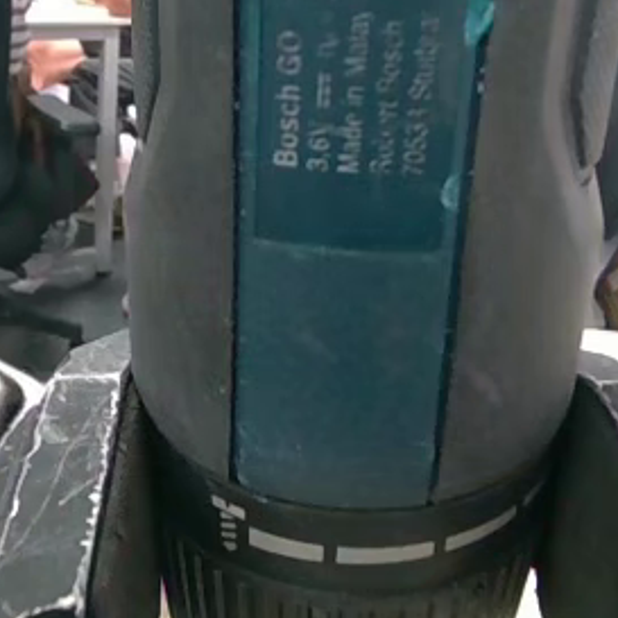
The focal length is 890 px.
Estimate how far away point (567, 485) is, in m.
0.08
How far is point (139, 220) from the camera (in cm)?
6.8
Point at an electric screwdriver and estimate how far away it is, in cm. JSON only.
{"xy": [379, 12], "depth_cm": 5.7}
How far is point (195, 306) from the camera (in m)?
0.07
